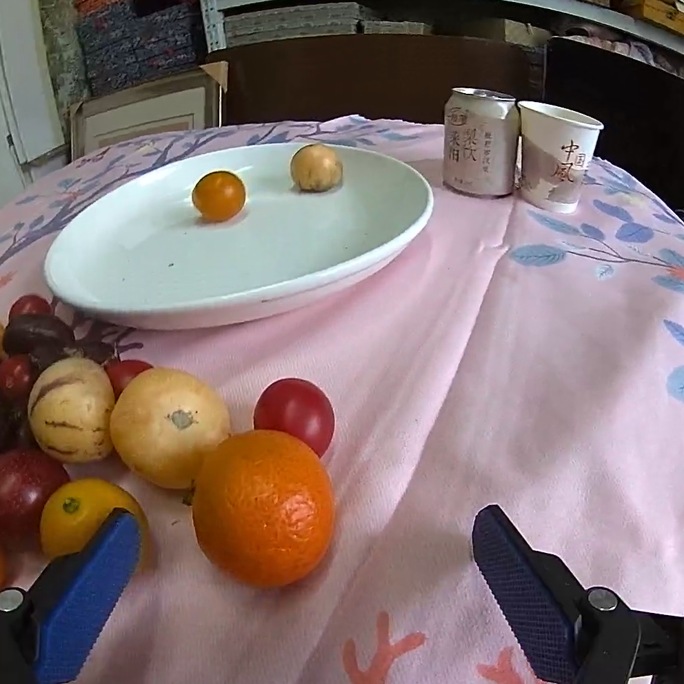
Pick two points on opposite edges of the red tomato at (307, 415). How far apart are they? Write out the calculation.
True size ≈ 2.8 cm
Endpoints: (260, 395), (334, 427)
Apparent size = √((334 − 260)² + (427 − 395)²) = 81 px
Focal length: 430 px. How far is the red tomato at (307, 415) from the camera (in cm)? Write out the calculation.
Distance = focal length × true size ÷ apparent size = 430 × 2.8 ÷ 81 = 14.9 cm
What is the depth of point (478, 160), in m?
0.28
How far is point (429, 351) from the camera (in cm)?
18.6
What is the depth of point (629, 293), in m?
0.19
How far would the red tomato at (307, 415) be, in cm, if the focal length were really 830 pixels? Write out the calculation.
Distance = focal length × true size ÷ apparent size = 830 × 2.8 ÷ 81 = 28.7 cm
